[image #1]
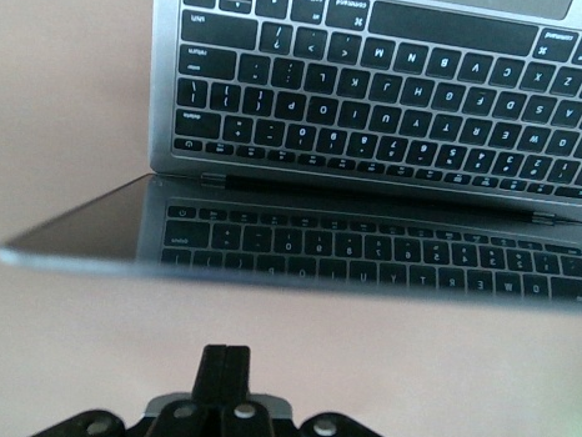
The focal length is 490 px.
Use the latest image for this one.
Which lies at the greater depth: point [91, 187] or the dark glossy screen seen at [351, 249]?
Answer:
Point [91, 187] is the farther one.
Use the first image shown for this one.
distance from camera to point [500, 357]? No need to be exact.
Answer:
Estimated at 41 centimeters.
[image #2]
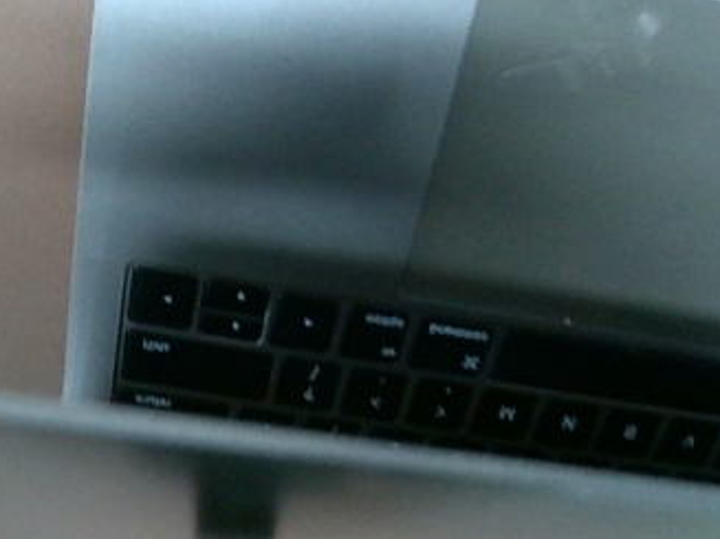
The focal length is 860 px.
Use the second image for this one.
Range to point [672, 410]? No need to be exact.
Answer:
Point [672, 410] sits about 25 centimeters away.
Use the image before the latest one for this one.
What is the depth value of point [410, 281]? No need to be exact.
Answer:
I'd estimate 24 centimeters.
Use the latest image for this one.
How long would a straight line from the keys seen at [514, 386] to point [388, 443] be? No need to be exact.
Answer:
Looks like 4 centimeters.
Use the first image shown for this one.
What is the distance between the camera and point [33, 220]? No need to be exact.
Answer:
The depth is 31 centimeters.
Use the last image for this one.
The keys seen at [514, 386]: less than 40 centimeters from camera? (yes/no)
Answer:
yes
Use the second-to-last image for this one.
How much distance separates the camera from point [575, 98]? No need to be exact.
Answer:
The camera is 29 centimeters from point [575, 98].
